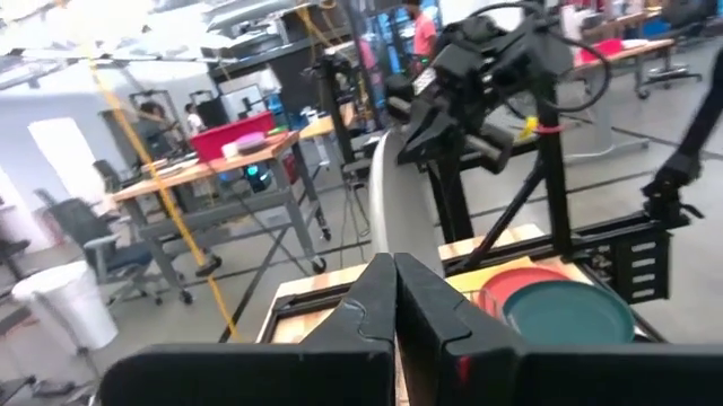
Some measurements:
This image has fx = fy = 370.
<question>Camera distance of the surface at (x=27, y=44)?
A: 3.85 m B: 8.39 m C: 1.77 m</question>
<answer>A: 3.85 m</answer>
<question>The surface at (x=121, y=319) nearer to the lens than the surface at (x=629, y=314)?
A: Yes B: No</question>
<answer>B: No</answer>
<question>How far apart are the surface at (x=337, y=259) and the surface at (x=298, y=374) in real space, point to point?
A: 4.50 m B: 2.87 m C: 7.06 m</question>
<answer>B: 2.87 m</answer>
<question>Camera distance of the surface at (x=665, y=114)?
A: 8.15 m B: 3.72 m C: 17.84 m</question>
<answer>B: 3.72 m</answer>
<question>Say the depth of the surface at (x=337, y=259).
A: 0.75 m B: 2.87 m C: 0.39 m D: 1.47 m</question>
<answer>B: 2.87 m</answer>
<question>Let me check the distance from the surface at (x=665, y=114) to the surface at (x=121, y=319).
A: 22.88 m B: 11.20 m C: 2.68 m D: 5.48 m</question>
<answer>D: 5.48 m</answer>
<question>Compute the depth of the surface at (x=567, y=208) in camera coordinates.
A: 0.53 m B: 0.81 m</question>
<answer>B: 0.81 m</answer>
